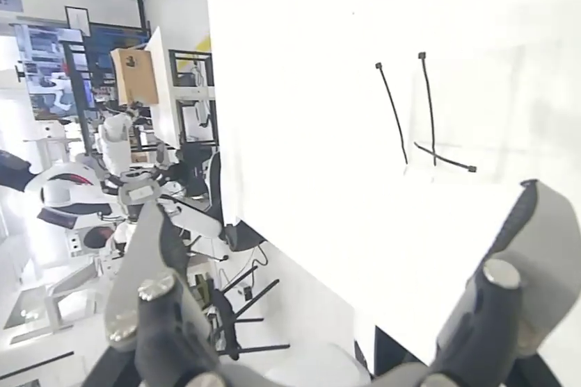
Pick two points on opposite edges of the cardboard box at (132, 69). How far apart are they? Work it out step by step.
True size ~ 27.3 cm
Edge pixels: (129, 48), (138, 101)
Size in the image = sqrt((138 - 129)**2 + (101 - 48)**2) = 54 px
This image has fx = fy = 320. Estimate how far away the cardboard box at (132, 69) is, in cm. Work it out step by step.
Distance = focal length * true size / size in the image = 320 * 27.3 / 54 = 161.8 cm
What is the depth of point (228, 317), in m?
2.339
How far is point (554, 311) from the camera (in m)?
0.079
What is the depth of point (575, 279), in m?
0.082
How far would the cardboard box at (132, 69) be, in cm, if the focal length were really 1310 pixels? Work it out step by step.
Distance = focal length * true size / size in the image = 1310 * 27.3 / 54 = 662.3 cm
